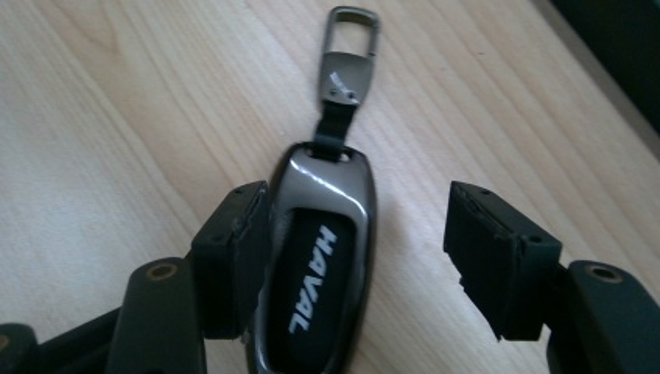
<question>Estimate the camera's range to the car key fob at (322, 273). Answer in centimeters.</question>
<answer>10.9 centimeters, roughly.</answer>
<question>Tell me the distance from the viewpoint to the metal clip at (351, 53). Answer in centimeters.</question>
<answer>Looks like 13.8 centimeters.</answer>
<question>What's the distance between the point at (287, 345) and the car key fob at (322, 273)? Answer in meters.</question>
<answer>0.024 meters</answer>
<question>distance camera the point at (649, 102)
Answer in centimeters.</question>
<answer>It's roughly 14.0 centimeters from the lens.</answer>
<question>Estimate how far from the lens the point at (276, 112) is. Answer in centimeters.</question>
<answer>About 13.3 centimeters from the camera.</answer>
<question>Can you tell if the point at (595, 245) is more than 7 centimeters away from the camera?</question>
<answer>yes</answer>
